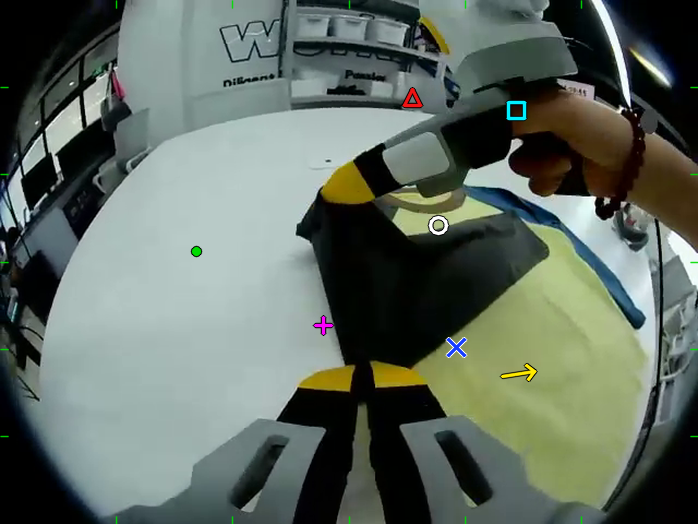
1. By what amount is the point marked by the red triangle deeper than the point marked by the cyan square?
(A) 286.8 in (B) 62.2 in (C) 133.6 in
B
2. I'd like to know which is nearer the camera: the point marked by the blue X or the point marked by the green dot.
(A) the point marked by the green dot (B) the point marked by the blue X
B
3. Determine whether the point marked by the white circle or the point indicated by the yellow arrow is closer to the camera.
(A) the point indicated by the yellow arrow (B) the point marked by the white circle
A
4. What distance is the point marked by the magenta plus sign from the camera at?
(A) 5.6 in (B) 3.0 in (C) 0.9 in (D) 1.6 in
A
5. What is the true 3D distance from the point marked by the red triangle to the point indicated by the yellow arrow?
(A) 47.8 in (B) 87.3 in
B
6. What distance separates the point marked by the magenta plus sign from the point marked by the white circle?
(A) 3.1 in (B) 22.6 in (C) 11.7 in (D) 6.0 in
D
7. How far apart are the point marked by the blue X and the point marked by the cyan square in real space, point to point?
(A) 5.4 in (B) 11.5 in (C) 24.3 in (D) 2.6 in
A
